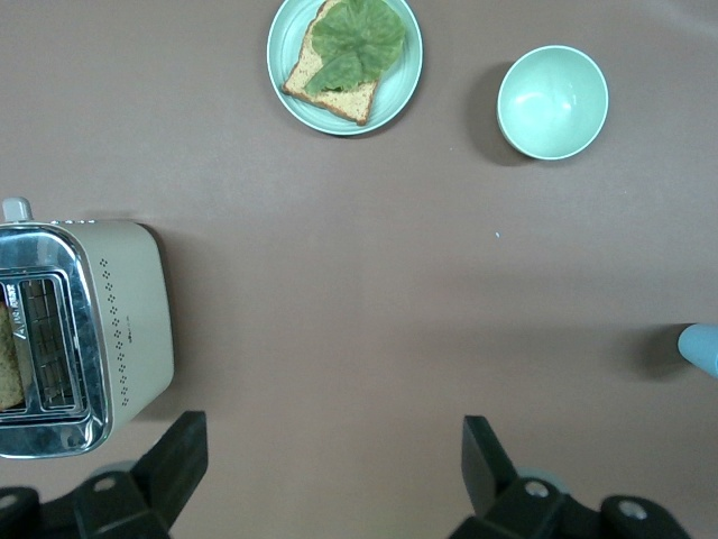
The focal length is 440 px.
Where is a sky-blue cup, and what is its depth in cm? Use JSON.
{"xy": [552, 106], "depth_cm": 56.5}
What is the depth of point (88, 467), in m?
0.656
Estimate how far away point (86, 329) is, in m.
0.444
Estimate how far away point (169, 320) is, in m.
0.606
